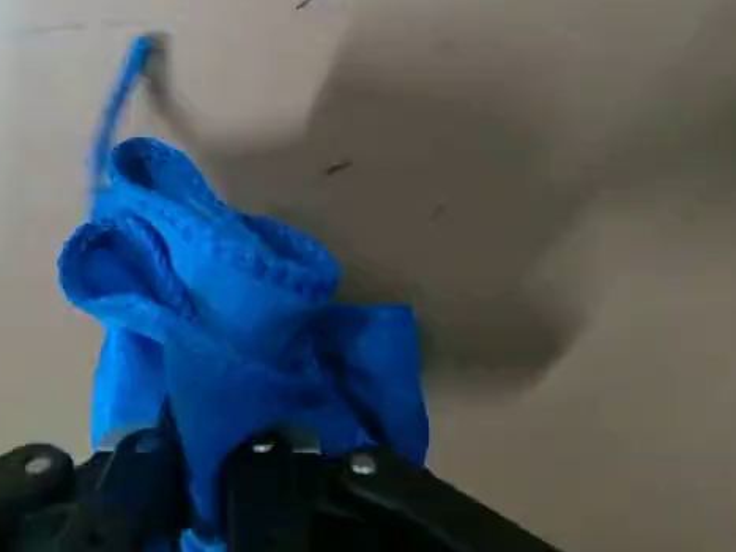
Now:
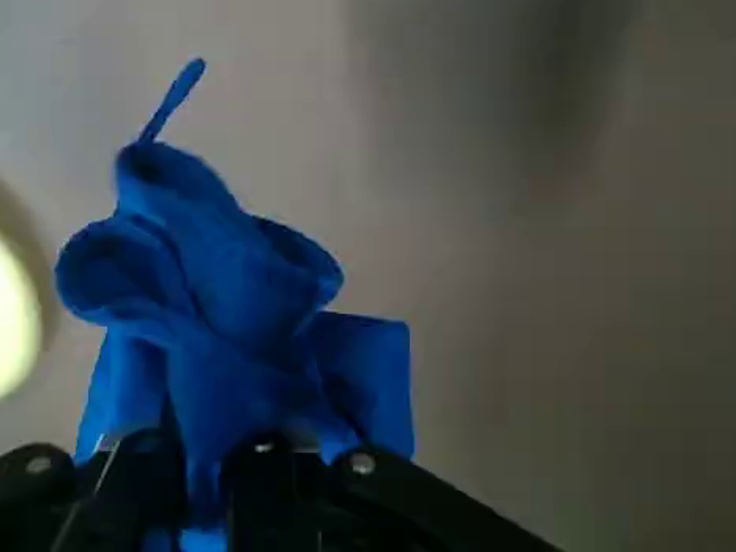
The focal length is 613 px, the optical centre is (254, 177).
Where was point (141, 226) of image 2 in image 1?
moved
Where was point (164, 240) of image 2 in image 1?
moved
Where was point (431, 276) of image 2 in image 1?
out of view
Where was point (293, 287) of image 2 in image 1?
moved
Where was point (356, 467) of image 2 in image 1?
on the gripper
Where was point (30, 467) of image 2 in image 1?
on the gripper
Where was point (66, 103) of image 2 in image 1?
out of view
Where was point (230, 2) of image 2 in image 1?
out of view
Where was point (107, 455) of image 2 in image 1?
on the gripper
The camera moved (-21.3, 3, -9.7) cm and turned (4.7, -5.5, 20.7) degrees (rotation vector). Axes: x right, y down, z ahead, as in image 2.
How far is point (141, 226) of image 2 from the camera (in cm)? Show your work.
Match in image 1: it moved, so can't triangulate
Depth ≈ 13.8 cm
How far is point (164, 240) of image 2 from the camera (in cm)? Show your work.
Match in image 1: it moved, so can't triangulate
Depth ≈ 13.6 cm
